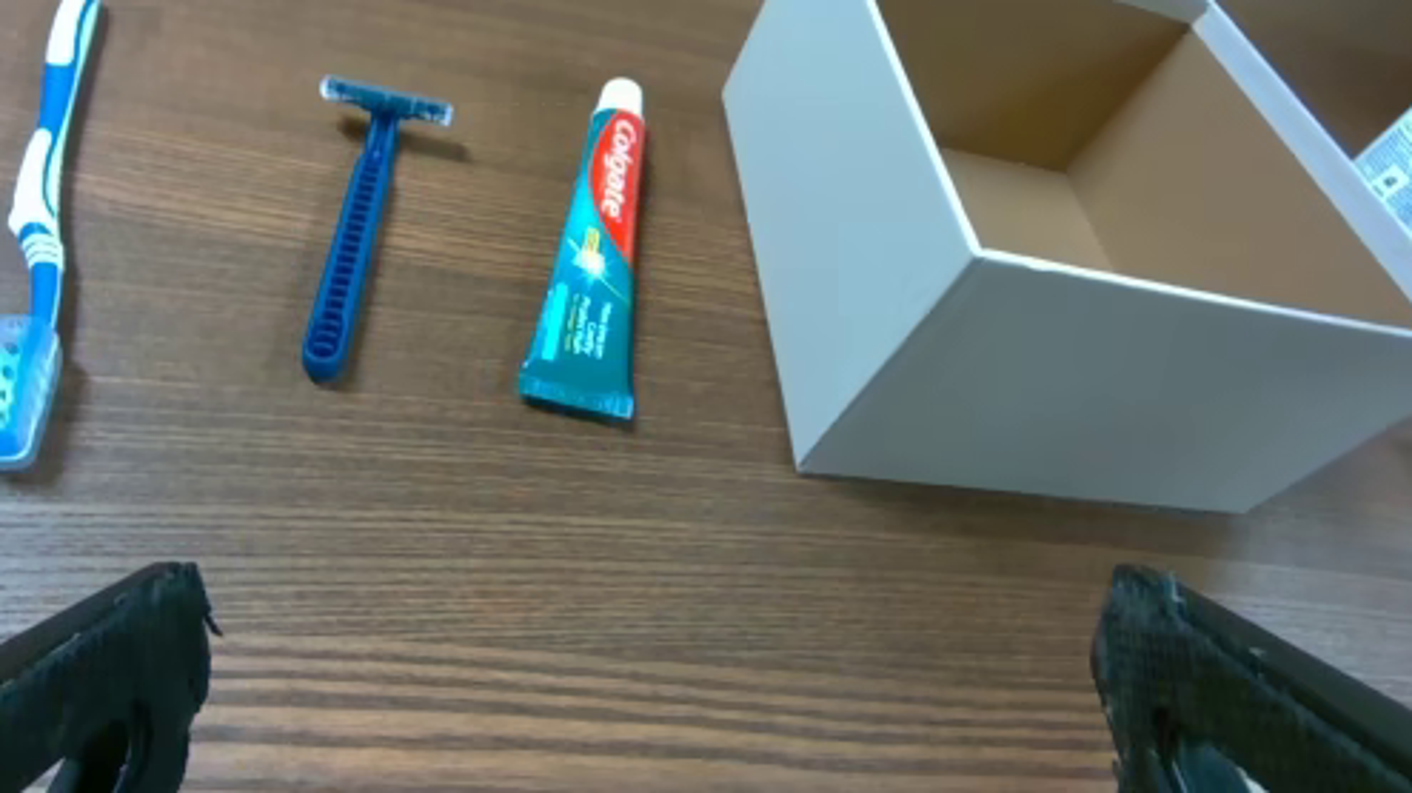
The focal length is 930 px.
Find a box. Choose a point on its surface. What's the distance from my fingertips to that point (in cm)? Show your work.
Where the fingertips would meet: at (649, 609), depth ≈ 9.5 cm
Box: at (1108, 306), depth ≈ 23.1 cm
Forward = object depth - fingertip depth = 23.1 - 9.5 = 13.6 cm
Right of the fingertips ≈ 11.4 cm
Down from the fingertips ≈ -2.8 cm
Straight-line distance = √(forward² + right² + down²) = √(13.6² + 11.4² + (-2.8)²) = 18.0 cm
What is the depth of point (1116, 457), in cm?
29.5
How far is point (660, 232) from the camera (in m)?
0.337
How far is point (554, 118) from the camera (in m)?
0.360
